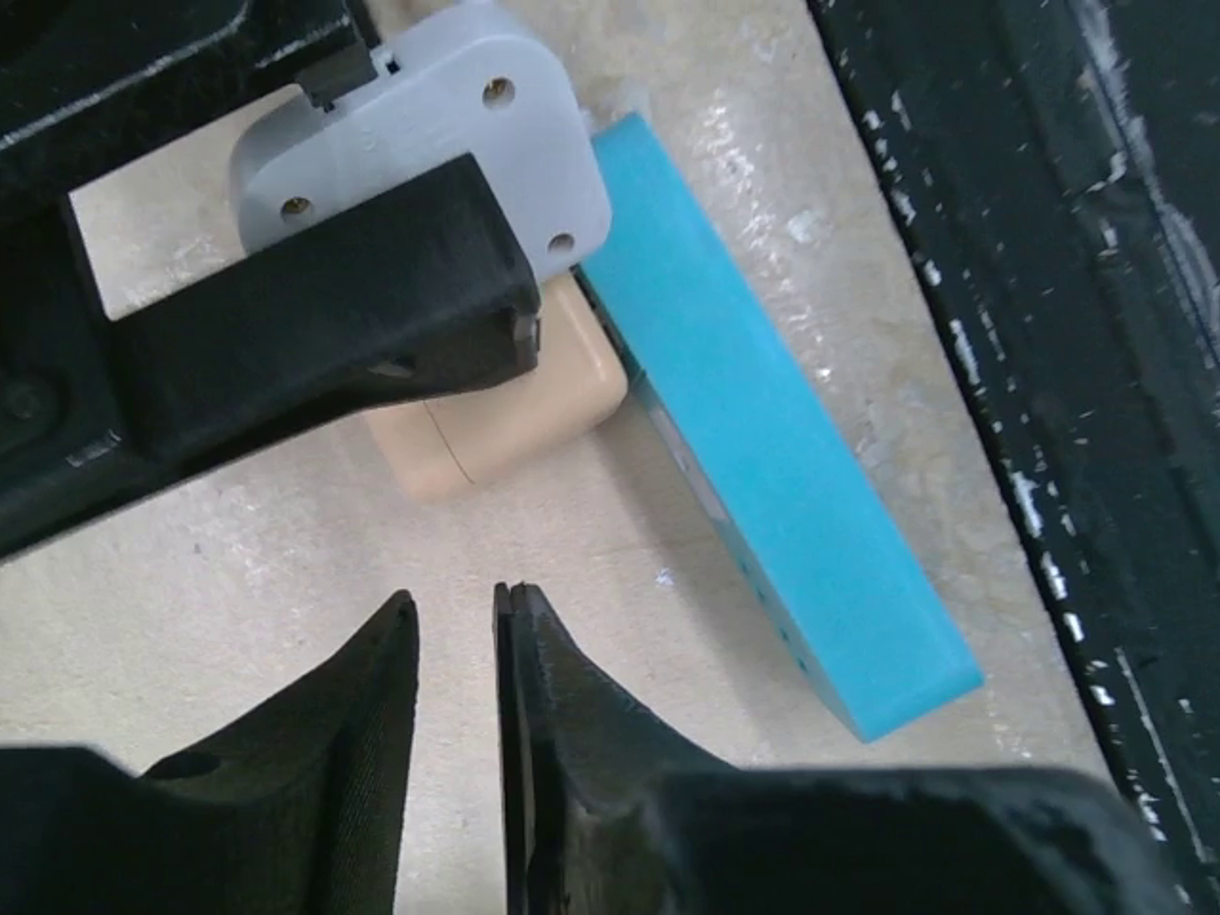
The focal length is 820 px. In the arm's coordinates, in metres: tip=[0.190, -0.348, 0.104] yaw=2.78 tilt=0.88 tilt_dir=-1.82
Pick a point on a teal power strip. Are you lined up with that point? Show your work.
Teal power strip: at (811, 534)
Going straight down, the gripper lands at: (521, 556)
Offset right in the picture ≈ 0.071 m
Offset up in the picture ≈ 0.010 m
Picture right, in the arm's axes = (cos(yaw), sin(yaw)) = (cos(2.78), sin(2.78)) = (-0.935, 0.354)
Picture up, in the arm's axes = (-sin(yaw), cos(yaw)) = (-0.354, -0.935)
Move = offset right × picture right + offset up × picture up = 0.071 × (-0.935, 0.354) + 0.010 × (-0.354, -0.935) = (-0.070, 0.016) m
New position = tip + move = (0.190, -0.348) + (-0.070, 0.016) = (0.120, -0.332) m
Length of the move = √((-0.070)² + 0.016²) = 0.072 m
Lined up (within 0.02 m)? 0.072 ≥ 0.02, so no
